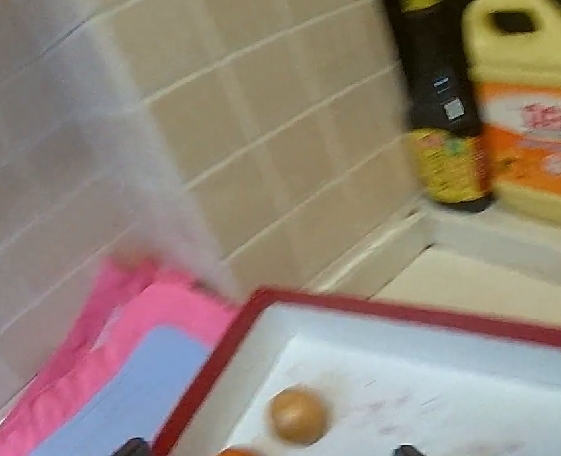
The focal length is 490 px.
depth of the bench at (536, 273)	455 millimeters
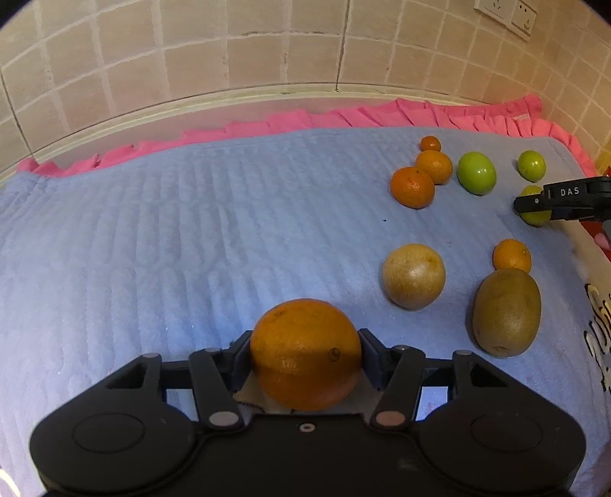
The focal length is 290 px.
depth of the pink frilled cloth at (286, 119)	303 millimeters
